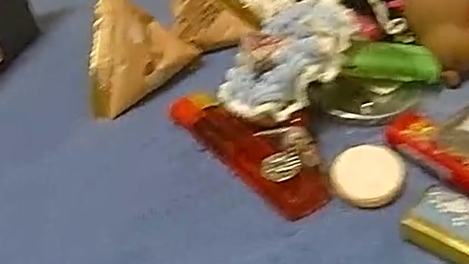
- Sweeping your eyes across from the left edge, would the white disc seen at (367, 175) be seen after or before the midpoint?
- after
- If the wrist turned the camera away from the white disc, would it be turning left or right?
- left
